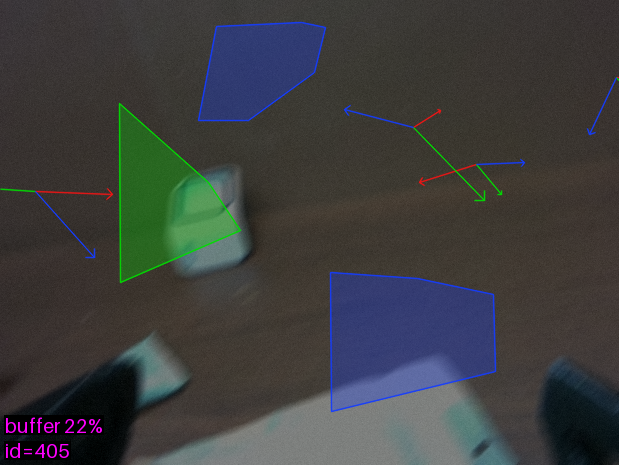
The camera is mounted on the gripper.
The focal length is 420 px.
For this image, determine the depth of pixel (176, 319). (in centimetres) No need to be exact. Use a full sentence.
The distance from the camera to pixel (176, 319) comes out to 46 cm.
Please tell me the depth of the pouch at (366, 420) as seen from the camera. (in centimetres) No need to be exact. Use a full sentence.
From the lens, the pouch at (366, 420) is about 27 cm away.
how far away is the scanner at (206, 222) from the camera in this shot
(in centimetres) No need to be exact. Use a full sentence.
From where the picture was taken, the scanner at (206, 222) is about 52 cm away.
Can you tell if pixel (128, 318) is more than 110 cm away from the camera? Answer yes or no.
No
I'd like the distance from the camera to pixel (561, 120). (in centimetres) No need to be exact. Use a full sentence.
From the look of it, pixel (561, 120) is 54 cm from the camera.
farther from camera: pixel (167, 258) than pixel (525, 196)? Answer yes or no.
Yes
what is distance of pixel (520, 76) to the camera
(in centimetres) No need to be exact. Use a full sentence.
Looking through the camera, pixel (520, 76) is about 52 cm away.
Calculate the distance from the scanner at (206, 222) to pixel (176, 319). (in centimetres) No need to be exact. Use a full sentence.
Pixel (176, 319) lies at a distance from the scanner at (206, 222) of about 12 cm.
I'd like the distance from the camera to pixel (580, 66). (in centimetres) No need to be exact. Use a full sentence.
The distance between the lens and pixel (580, 66) is 50 cm.
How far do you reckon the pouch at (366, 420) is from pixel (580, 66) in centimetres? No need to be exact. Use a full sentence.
The 3D distance between the pouch at (366, 420) and pixel (580, 66) comes to 51 cm.
